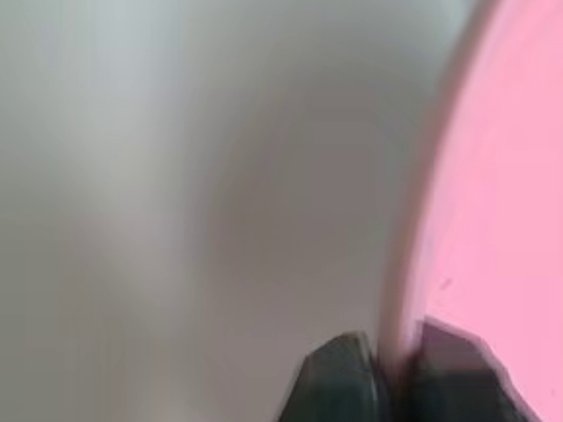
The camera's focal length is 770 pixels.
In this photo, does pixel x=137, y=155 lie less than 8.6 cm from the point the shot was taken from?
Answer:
No
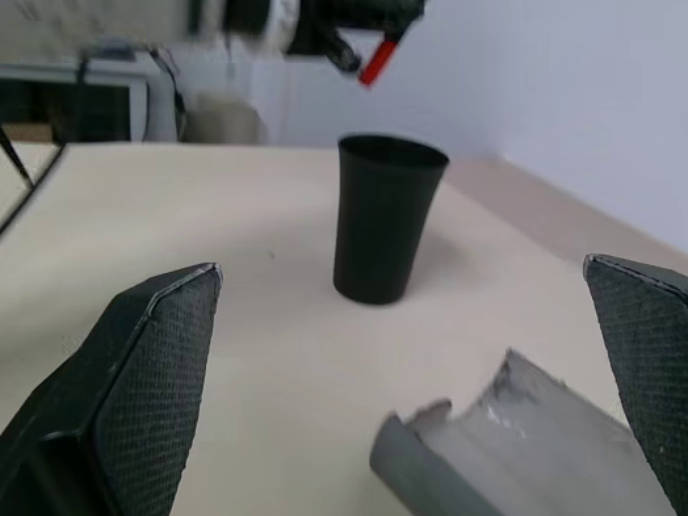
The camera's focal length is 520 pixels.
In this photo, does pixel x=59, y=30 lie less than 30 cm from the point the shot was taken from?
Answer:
Yes
